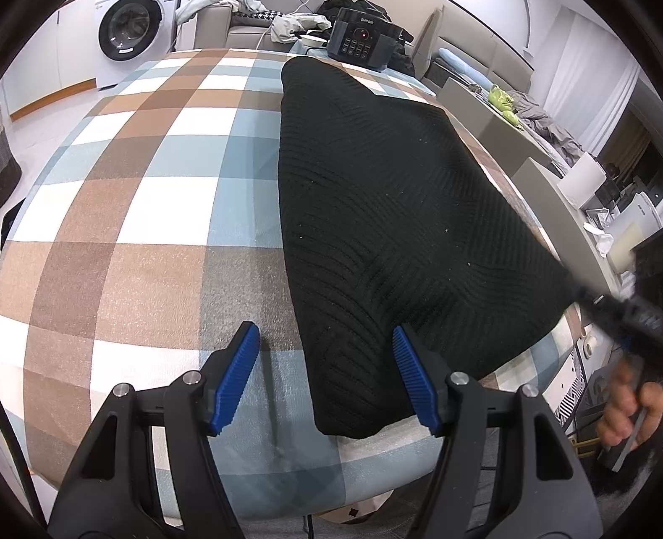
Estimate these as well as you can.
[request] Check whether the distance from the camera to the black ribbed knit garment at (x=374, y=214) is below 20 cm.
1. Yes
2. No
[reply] 1. Yes
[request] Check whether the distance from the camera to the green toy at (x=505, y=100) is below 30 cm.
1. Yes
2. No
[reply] 2. No
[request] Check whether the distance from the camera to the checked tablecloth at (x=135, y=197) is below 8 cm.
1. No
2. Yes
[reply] 1. No
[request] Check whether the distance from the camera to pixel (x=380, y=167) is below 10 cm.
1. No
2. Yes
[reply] 1. No
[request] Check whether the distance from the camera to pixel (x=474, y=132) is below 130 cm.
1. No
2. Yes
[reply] 2. Yes
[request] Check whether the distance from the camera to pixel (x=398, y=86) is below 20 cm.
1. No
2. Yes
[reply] 1. No
